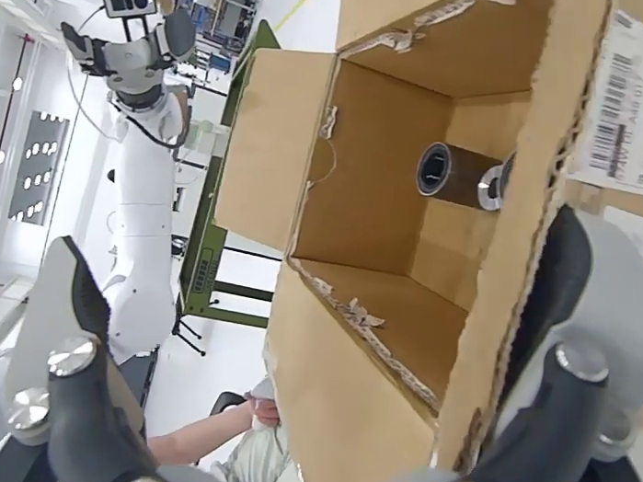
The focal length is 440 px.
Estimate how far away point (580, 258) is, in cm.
8.3
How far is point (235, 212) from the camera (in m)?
0.528
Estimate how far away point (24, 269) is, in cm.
615.1
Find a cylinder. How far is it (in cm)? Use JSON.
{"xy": [463, 177], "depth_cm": 39.0}
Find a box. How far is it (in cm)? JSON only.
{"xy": [401, 261], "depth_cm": 52.6}
